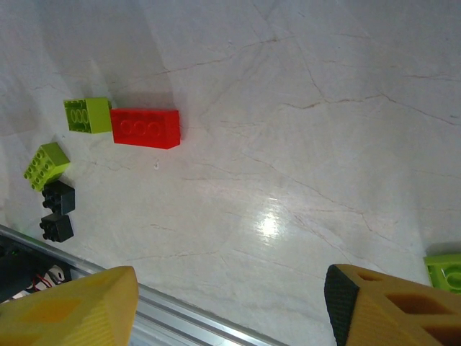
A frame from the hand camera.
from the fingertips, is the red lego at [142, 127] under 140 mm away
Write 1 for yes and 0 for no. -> 0
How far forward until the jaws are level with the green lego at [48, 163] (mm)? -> approx. 228 mm
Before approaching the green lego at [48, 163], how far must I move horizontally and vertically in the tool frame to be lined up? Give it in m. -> left: 0.210 m, then down: 0.061 m
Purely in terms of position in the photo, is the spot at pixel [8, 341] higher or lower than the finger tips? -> lower
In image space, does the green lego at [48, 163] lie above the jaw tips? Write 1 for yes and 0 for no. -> 1
